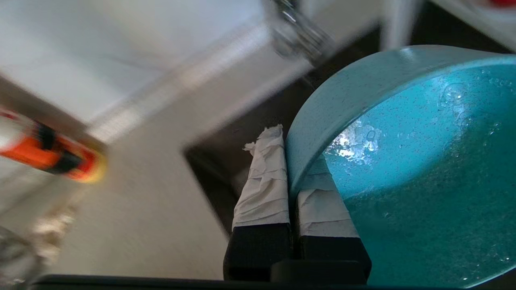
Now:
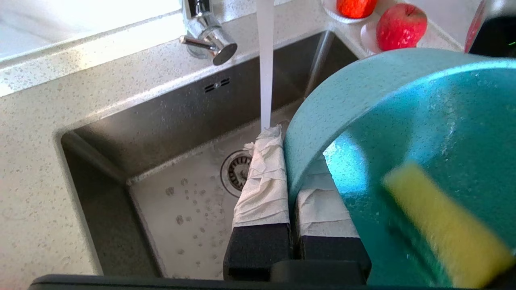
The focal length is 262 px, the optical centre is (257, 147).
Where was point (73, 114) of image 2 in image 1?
[192, 132]
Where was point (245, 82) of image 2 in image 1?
[333, 73]
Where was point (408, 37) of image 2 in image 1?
out of view
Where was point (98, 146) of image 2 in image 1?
[211, 155]
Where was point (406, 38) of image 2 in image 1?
out of view
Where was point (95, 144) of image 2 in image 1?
[209, 154]
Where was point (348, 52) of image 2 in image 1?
[447, 18]
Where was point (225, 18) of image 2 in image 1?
[305, 14]
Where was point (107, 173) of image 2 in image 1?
[218, 178]
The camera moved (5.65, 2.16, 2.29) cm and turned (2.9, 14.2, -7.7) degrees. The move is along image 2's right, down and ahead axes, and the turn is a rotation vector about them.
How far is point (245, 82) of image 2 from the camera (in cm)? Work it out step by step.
Same point in image 1: (333, 73)
Lens distortion: small
Corrected for the turn = (333, 73) rotated by (-2.9, -14.2, 7.7) degrees = (273, 96)
Parallax in x = 273 - 245 = 28 px
Pixels from centre = 273 - 257 = 16 px
Depth = (focal length * move right - pixels from centre * move ahead) / parallax = (262 * 5.65 - 16 * 2.29) / 28 = (1480.3 - 36.64) / 28 = 1443.66 / 28 = 51.6 cm
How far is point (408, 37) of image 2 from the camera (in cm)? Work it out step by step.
Same point in image 1: out of view, so can't triangulate
Estimated depth ≈ 42.9 cm
